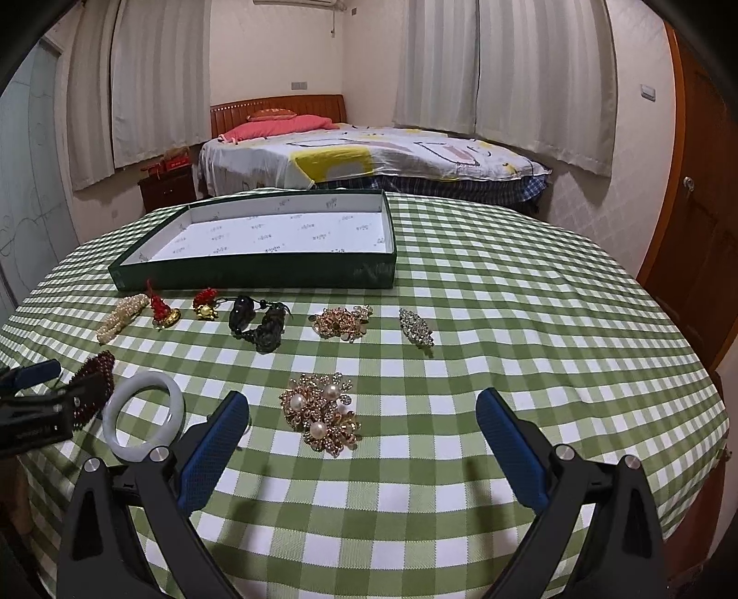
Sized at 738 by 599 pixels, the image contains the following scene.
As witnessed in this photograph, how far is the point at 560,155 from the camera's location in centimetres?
105.6

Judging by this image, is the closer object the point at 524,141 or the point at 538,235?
the point at 538,235

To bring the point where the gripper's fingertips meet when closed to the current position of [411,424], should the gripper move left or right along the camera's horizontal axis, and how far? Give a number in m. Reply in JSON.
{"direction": "right", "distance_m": 0.027}

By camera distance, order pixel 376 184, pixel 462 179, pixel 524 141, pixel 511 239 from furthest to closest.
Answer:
pixel 524 141
pixel 462 179
pixel 376 184
pixel 511 239

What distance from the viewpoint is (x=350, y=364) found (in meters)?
0.18

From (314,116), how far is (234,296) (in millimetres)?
2388

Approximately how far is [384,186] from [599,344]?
0.67 meters

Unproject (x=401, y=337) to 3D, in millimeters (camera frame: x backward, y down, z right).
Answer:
(-202, 15, 30)

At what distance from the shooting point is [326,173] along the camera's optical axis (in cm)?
62.0

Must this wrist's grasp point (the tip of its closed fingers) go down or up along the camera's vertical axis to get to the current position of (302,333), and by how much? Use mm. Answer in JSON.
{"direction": "up", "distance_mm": 24}

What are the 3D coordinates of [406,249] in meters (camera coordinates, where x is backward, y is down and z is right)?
(-0.312, -0.076, 0.052)

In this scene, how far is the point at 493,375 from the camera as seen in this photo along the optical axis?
16.9cm

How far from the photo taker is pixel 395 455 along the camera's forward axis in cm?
13.1

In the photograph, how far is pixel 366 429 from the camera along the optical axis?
14.5 centimetres

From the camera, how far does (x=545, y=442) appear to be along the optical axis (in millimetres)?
69

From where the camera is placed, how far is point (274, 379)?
6.73 inches

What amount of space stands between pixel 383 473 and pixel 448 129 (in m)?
2.01

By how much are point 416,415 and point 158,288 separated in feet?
0.93

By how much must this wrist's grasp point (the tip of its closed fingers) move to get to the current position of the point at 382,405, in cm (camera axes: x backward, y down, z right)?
(-2.8, 1.5, 1.2)

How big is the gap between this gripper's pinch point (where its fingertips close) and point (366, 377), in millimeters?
45

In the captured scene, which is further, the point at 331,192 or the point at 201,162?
the point at 201,162

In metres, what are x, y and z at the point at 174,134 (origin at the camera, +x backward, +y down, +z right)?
(-1.612, -1.516, -1.549)

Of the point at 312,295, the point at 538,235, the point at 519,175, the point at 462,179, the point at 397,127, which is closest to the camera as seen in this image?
the point at 312,295

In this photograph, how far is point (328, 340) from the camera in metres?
0.20

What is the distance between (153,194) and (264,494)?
2.35 metres

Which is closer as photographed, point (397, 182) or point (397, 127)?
point (397, 182)

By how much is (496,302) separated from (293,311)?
177 mm
